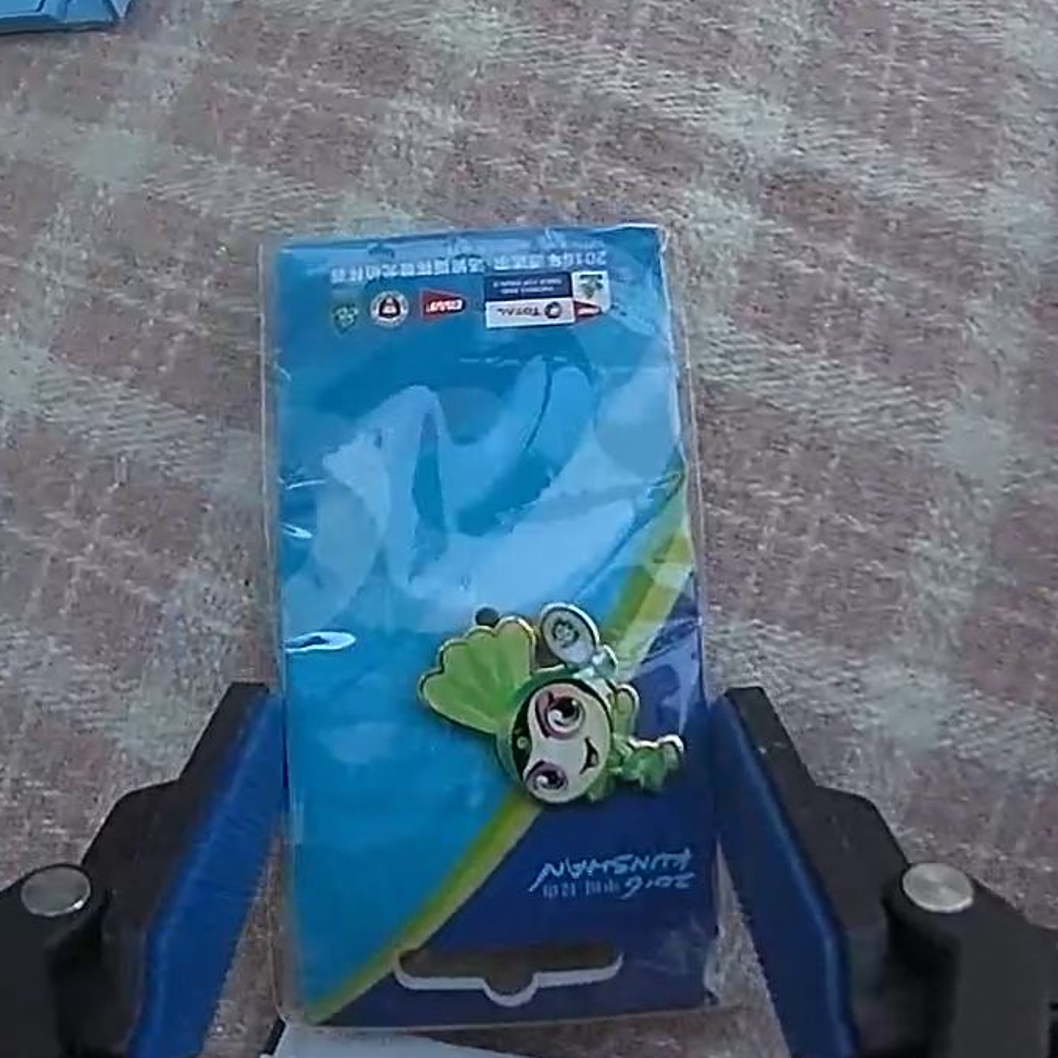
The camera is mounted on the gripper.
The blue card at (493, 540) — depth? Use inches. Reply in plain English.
The range from the camera to the blue card at (493, 540) is 4.7 inches.
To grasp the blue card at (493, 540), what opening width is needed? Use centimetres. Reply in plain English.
To grasp the blue card at (493, 540), the gripper must open about 5.4 centimetres.
